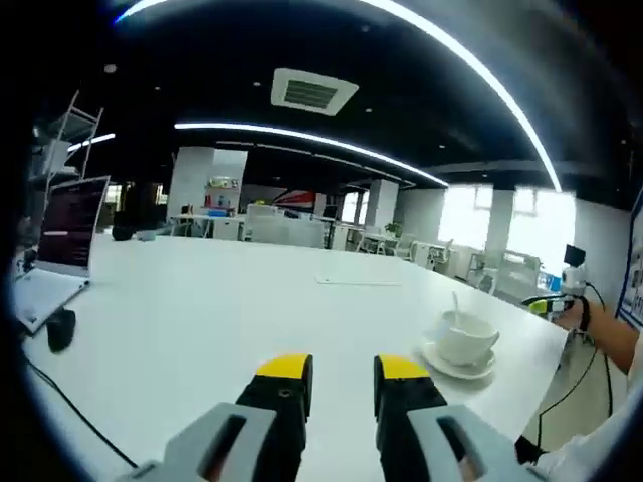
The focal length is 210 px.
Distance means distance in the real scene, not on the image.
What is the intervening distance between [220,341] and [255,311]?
4.64 inches

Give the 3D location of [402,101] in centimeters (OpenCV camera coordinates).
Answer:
(89.2, -210.6, 216.9)

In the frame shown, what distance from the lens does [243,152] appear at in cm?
372.3

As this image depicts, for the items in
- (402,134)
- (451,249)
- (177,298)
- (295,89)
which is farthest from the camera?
(451,249)

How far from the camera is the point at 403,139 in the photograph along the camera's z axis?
3.341 m

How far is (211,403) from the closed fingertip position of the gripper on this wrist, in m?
0.156

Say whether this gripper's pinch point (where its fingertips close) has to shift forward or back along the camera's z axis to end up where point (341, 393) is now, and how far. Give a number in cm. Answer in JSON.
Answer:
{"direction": "forward", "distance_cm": 8.7}

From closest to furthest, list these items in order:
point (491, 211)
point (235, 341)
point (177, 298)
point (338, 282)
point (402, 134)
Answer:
1. point (235, 341)
2. point (177, 298)
3. point (338, 282)
4. point (402, 134)
5. point (491, 211)

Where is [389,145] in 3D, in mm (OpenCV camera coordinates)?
(1077, -2293, 3741)

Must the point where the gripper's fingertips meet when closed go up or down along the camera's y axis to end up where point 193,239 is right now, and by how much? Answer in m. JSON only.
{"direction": "up", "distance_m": 0.153}

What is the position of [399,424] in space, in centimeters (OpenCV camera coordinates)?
(2.2, 5.7, 5.5)

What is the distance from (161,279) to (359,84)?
277.4 cm

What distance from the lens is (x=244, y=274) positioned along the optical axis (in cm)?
56.4

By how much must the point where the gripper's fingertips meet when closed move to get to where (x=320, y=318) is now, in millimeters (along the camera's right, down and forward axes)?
(-26, 64, 272)

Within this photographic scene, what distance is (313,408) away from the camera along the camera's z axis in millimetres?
182

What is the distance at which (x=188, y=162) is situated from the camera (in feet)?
13.386

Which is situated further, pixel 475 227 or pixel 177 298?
pixel 475 227

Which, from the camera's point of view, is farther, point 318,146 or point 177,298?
point 318,146

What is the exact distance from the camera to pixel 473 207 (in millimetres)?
4619

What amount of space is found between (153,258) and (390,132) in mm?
3814

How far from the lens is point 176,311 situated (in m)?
0.289

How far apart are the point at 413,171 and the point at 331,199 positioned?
236.5 centimetres

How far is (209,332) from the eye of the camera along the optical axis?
0.267 meters

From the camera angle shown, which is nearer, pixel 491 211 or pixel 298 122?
pixel 298 122

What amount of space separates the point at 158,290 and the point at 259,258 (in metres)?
0.455

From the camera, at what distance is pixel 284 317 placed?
1.227 feet

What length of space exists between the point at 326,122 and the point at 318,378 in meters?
3.817
